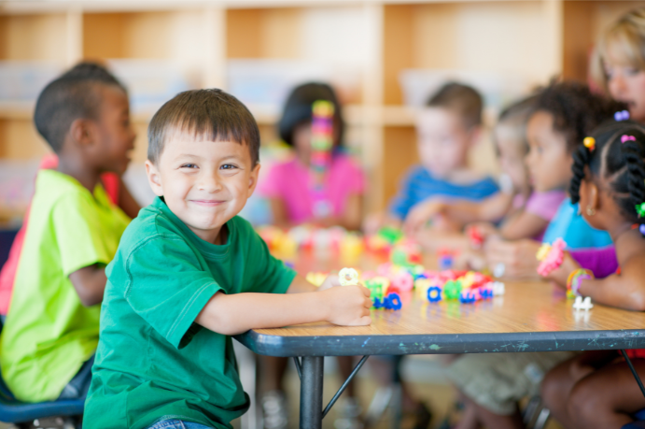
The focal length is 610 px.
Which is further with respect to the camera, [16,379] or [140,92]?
[140,92]

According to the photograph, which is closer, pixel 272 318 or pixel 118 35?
pixel 272 318

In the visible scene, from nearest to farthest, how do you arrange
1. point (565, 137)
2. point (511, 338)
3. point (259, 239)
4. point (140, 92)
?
1. point (511, 338)
2. point (259, 239)
3. point (565, 137)
4. point (140, 92)

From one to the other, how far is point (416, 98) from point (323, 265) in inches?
71.8

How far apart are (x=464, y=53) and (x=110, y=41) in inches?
86.1

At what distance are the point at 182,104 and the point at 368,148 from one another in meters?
2.44

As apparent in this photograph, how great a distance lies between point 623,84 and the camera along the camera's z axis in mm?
1860

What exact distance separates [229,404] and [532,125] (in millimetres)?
1283

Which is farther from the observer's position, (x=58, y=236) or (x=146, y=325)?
(x=58, y=236)

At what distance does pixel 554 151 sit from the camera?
1.82 m

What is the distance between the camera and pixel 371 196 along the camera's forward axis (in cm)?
347

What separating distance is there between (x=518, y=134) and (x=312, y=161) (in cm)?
115

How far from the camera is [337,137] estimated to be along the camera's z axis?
309 cm

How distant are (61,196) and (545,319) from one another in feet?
3.46

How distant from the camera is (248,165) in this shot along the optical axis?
113 centimetres

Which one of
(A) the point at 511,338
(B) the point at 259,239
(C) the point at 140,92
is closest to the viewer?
(A) the point at 511,338

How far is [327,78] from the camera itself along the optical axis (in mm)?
3459

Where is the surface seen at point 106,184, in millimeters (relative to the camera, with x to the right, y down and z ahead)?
(-695, -96, 1961)

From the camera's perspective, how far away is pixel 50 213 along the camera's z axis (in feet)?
4.49

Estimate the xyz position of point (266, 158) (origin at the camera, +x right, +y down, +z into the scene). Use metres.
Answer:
(-0.33, -0.33, 3.54)

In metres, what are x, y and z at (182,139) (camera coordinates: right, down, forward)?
(-0.25, -0.13, 1.07)

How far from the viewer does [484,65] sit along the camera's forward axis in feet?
11.9

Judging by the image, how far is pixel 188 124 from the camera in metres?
1.07
